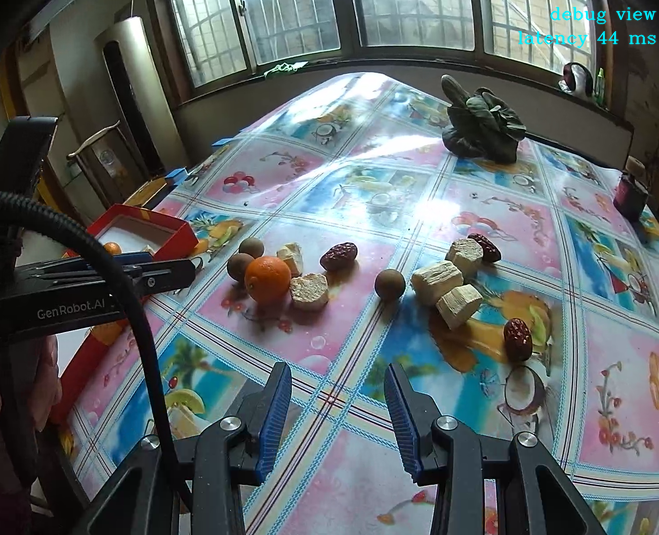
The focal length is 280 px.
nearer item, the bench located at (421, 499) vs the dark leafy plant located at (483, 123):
bench
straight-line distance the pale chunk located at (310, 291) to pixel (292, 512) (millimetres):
140
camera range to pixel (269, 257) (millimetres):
195
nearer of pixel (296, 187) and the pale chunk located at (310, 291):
pale chunk located at (310, 291)
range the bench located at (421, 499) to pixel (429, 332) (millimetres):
104
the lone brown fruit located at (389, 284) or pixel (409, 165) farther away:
pixel (409, 165)
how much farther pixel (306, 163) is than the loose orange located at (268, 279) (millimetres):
184
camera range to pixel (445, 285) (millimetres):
165
